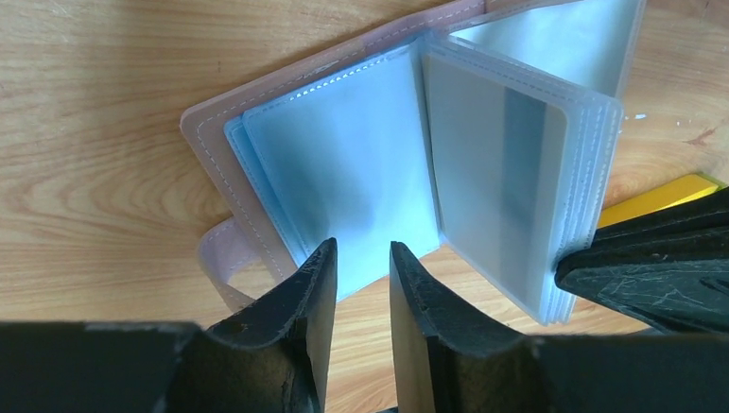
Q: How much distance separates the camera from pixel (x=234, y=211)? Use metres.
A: ~0.139 metres
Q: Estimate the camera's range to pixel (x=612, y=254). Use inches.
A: ~4.5 inches
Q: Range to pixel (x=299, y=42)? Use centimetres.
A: ~11.8 centimetres
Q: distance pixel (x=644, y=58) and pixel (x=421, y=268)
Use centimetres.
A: ~15.6 centimetres
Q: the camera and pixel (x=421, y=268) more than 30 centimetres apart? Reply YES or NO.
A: NO
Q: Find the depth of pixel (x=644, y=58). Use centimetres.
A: ~18.3 centimetres
